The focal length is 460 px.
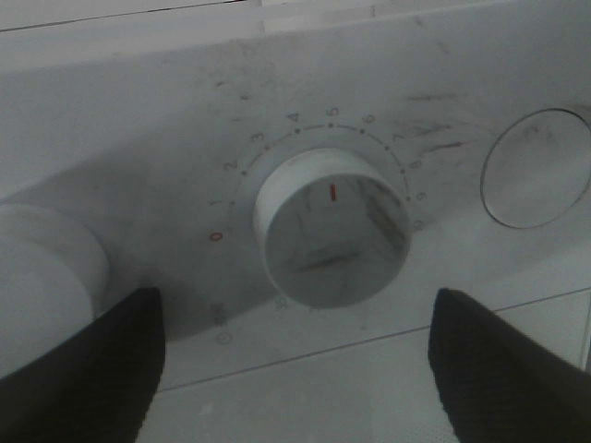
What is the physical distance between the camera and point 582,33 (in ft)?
0.390

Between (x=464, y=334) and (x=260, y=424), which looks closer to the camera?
(x=464, y=334)

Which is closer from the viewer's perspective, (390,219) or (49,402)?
(49,402)

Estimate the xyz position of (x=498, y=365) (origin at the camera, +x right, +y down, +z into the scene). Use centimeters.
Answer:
(3.8, 3.1, 8.8)

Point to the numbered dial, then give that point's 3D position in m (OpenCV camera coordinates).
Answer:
(332, 226), at (0.009, 0.005, 0.106)

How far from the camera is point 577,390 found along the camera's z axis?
7.4cm

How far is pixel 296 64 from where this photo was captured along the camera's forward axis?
0.350ft

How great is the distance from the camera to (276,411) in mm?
148

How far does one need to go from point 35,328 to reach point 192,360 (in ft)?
0.149

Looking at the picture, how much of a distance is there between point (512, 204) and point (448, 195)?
2.1 centimetres

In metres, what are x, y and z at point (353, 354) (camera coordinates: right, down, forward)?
(0.018, 0.047, 0.145)

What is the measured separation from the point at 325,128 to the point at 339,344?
0.068m

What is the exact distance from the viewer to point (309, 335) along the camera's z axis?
0.138 meters

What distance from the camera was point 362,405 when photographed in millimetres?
154

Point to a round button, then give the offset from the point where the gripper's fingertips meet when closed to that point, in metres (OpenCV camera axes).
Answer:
(536, 166), offset (0.067, -0.042, 0.010)

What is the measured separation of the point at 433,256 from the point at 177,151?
0.078m

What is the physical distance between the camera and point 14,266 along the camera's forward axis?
0.094 m

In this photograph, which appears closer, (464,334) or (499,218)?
(464,334)

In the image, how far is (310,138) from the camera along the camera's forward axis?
0.374 ft
